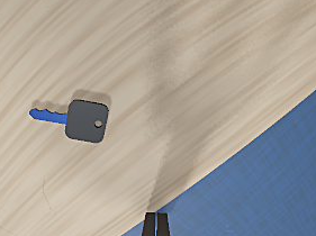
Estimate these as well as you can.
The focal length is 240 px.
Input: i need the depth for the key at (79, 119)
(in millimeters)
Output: 122mm or so.
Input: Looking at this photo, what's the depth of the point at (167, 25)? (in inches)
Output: About 4.7in.
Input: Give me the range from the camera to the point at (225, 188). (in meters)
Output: 0.155m, roughly.
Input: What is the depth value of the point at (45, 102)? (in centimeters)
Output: It's roughly 12.0cm from the lens.
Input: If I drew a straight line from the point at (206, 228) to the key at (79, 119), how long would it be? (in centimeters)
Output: ~11.9cm
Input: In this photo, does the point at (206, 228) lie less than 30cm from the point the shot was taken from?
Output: yes
